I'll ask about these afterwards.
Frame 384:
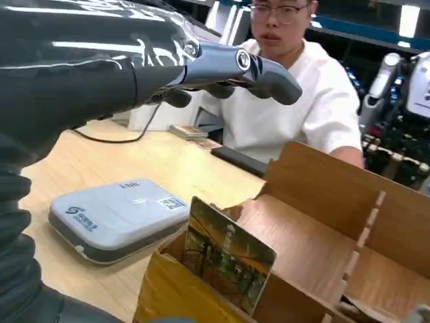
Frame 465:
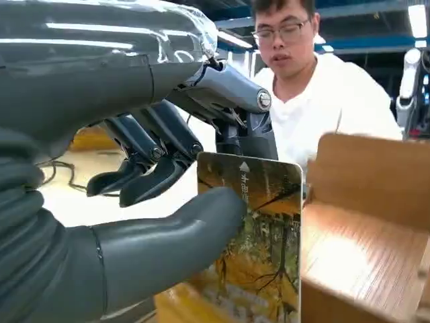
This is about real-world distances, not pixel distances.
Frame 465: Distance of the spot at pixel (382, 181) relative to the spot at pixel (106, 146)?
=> Roughly 35.3 inches
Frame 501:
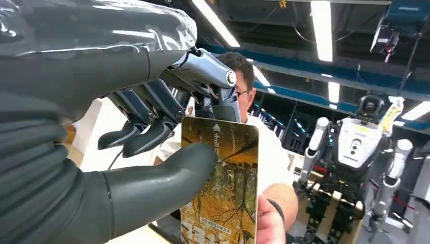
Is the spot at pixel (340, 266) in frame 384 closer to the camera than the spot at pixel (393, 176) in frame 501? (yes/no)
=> Yes
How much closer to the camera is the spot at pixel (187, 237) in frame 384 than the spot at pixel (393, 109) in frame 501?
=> 55.7 inches
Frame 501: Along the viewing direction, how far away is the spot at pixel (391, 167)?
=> Roughly 60.8 inches
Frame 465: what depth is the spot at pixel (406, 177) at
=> Roughly 7.2 inches
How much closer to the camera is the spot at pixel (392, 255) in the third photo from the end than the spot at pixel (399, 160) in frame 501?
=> 50.9 inches
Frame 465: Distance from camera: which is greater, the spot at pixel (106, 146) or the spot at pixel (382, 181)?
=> The spot at pixel (106, 146)
